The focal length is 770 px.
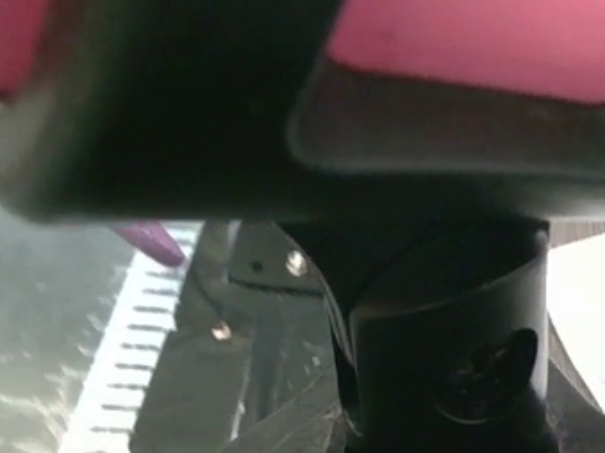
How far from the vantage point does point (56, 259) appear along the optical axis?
416mm

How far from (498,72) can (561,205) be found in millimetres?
14

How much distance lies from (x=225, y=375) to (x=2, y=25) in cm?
32.5

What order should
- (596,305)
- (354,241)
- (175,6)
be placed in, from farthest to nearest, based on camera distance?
(596,305) → (354,241) → (175,6)

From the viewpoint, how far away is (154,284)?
402 mm

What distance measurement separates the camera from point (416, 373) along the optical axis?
0.08m

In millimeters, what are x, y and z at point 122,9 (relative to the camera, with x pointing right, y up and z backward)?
(-9, 12, -45)

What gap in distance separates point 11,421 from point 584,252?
0.29 m

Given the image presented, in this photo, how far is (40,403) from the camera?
35.8 cm

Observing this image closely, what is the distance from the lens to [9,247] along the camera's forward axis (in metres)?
0.42

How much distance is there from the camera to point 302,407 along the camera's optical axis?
0.10 meters

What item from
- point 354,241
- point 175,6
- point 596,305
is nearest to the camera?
point 175,6

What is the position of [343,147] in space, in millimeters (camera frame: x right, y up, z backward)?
(3, 5, -53)

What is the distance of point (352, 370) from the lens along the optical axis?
8.7cm

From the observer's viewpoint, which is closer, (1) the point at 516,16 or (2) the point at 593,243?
(1) the point at 516,16

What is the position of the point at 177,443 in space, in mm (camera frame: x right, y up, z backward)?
(-51, -92, -341)

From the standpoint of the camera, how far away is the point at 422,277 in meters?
0.08

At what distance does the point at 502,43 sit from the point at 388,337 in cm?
3.6

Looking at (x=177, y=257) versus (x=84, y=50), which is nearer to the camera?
(x=84, y=50)

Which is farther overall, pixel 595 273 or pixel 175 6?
pixel 595 273

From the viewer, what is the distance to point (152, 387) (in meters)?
0.36

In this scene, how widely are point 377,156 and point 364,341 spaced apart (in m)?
0.03
